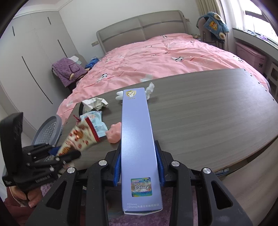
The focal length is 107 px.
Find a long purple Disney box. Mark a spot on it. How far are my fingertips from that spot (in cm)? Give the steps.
Where the fingertips would meet: at (140, 146), depth ≈ 12.9 cm
Long purple Disney box: at (137, 135), depth ≈ 10.1 cm
Ahead = object depth - fingertip depth = 10.1 - 12.9 = -2.8 cm
Right of the fingertips ≈ -0.3 cm
Down from the fingertips ≈ -1.8 cm
Total distance = sqrt(ahead^2 + right^2 + down^2) = sqrt((-2.8)^2 + (-0.3)^2 + (-1.8)^2) = 3.3 cm
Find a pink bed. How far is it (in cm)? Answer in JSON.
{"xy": [156, 57], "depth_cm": 67.1}
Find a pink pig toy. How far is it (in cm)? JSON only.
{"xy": [113, 133], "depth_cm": 20.2}
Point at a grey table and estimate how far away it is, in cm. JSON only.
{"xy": [208, 113], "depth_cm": 19.8}
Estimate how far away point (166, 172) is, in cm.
7.0
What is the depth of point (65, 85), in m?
1.251
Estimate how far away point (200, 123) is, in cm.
19.0
